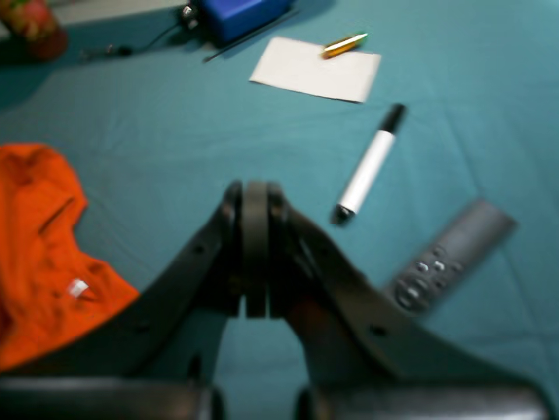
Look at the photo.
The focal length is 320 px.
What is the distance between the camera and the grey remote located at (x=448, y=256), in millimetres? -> 283
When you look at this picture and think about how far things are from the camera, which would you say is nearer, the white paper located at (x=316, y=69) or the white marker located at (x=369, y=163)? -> white marker
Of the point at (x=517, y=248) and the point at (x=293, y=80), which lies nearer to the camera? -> point at (x=517, y=248)
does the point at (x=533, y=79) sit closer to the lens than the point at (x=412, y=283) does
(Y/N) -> N
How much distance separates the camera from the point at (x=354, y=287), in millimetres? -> 69
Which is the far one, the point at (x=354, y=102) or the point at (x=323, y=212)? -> point at (x=354, y=102)
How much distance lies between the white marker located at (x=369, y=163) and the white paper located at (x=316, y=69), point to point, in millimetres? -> 149
